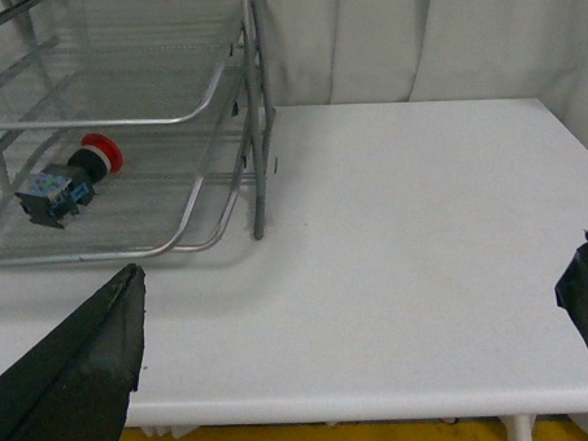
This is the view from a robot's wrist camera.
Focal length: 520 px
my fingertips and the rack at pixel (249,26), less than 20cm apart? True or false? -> False
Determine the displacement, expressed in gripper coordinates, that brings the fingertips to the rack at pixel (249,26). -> 4.9cm to the left / 6.7cm down / 38.3cm forward
